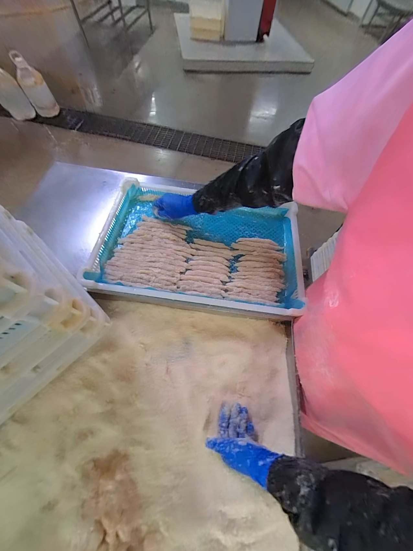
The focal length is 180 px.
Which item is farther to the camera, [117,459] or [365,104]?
[117,459]

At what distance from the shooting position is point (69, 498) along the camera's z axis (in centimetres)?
35.7

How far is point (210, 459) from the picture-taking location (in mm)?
399

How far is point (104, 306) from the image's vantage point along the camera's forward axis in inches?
21.25

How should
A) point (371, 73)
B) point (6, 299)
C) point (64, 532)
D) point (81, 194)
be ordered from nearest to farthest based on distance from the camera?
point (371, 73) → point (6, 299) → point (64, 532) → point (81, 194)

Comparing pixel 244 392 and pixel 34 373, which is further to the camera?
pixel 244 392

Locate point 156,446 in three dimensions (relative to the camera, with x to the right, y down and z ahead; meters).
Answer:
(-0.108, 0.366, 0.392)

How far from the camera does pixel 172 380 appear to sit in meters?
0.47

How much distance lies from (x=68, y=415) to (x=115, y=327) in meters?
0.20

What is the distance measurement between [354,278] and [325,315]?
7.6 centimetres

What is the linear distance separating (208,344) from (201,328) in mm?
47

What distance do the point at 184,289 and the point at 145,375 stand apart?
242 millimetres

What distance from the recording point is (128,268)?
52.4cm

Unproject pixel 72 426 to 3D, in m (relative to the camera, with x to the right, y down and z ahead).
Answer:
(-0.291, 0.329, 0.398)

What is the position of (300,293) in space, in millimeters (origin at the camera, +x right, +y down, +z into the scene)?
(252, 49, 489)

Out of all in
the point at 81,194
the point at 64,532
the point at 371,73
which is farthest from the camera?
the point at 81,194

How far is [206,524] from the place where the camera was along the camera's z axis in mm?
349

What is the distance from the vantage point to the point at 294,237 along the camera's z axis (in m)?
0.57

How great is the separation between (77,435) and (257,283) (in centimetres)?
54.9

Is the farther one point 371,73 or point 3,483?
point 3,483

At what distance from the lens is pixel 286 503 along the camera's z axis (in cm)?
28.1

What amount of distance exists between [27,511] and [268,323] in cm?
61.7

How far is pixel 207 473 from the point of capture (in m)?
0.39
